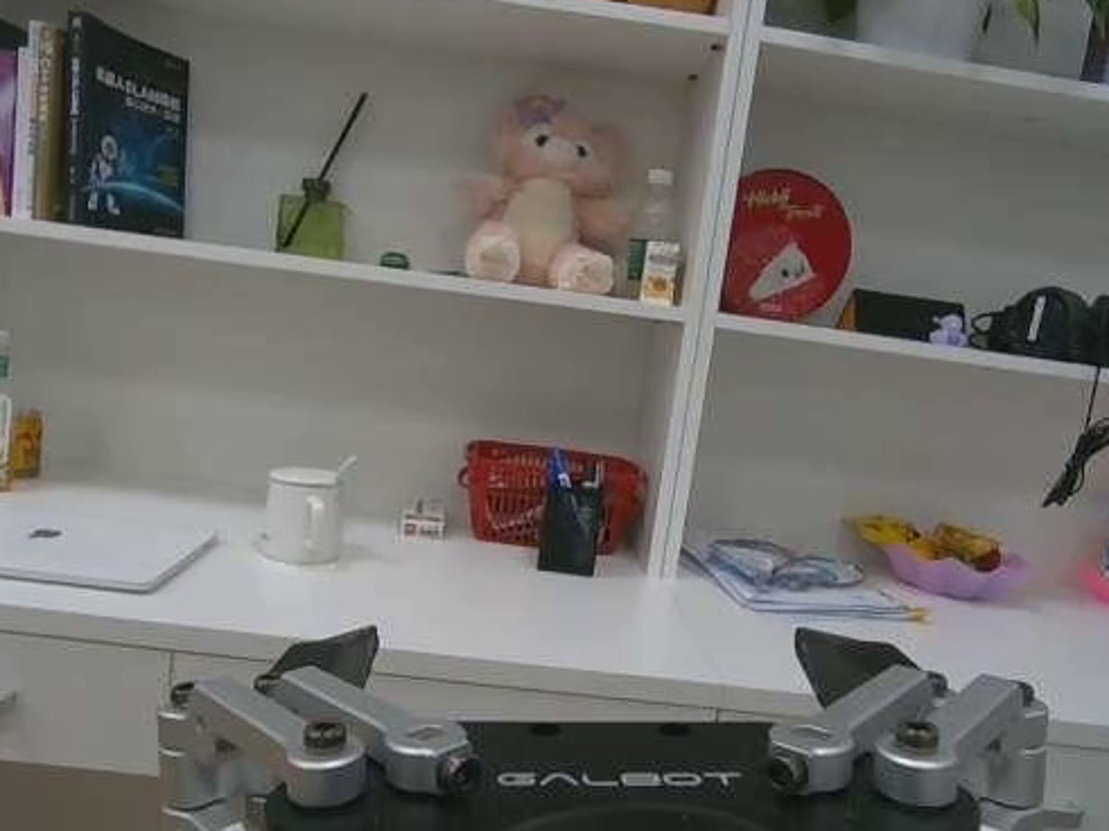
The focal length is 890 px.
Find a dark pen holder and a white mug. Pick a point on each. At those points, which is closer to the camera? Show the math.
Dark pen holder: pixel (572, 513), depth ≈ 109.6 cm
White mug: pixel (301, 513), depth ≈ 98.8 cm
Comparison: 98.8 < 109.6
Closer to the camera: white mug
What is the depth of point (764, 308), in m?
1.257
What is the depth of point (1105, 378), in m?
1.128
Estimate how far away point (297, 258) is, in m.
1.007
